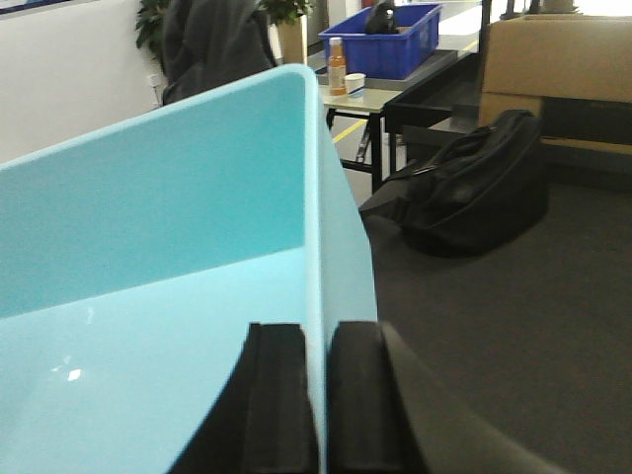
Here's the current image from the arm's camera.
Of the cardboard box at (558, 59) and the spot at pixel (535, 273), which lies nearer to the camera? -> the spot at pixel (535, 273)
